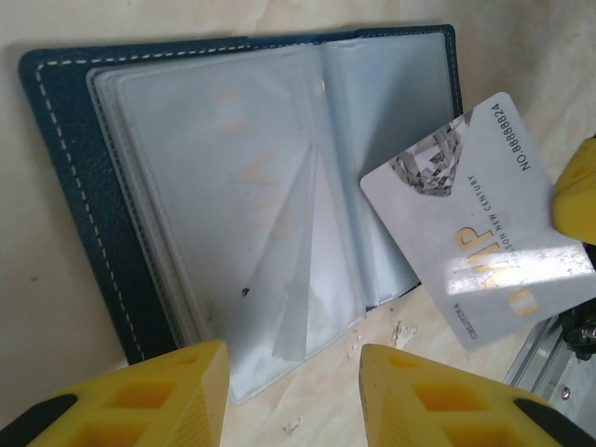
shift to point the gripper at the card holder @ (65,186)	0.054 m to the left; 0.043 m up
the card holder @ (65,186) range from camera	0.085 m
